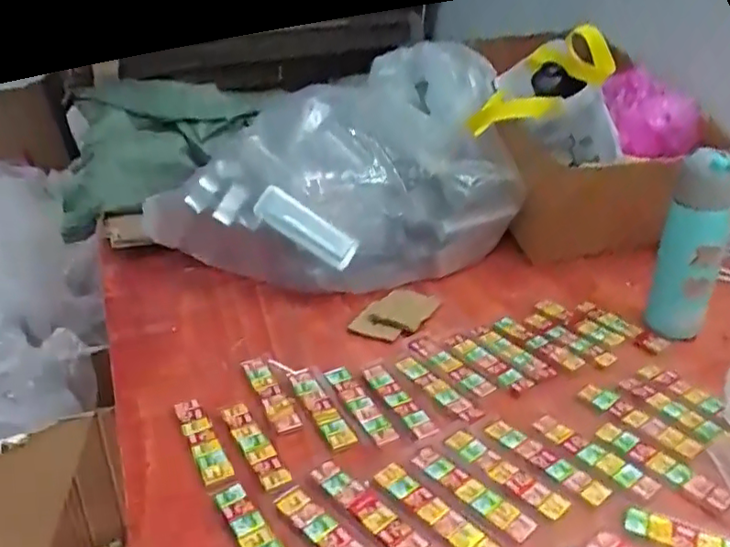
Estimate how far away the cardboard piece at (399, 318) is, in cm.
75.1
